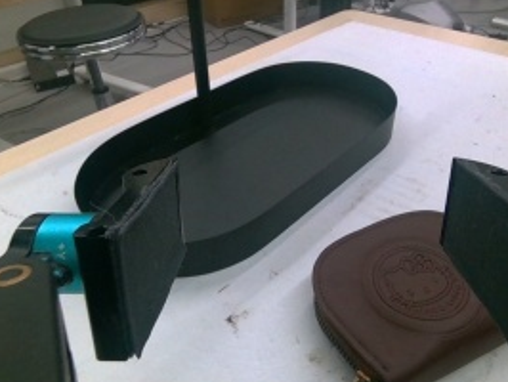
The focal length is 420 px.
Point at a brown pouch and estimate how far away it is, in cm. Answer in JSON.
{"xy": [407, 323], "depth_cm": 19.8}
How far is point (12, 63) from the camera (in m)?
2.134
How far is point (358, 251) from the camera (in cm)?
23.5
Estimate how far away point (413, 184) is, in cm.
32.4
